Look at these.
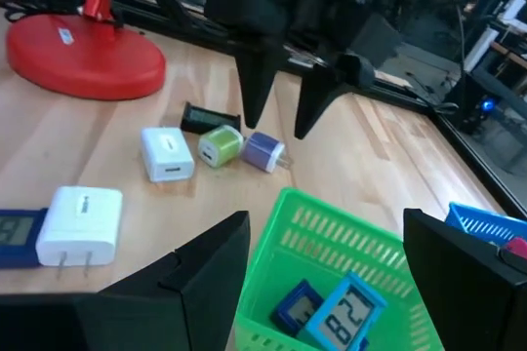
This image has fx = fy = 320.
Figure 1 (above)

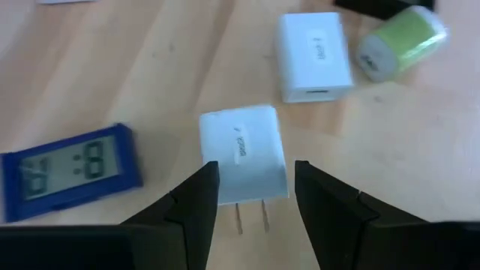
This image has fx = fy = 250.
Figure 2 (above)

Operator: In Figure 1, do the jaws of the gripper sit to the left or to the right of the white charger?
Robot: right
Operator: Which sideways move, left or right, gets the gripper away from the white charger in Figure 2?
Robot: left
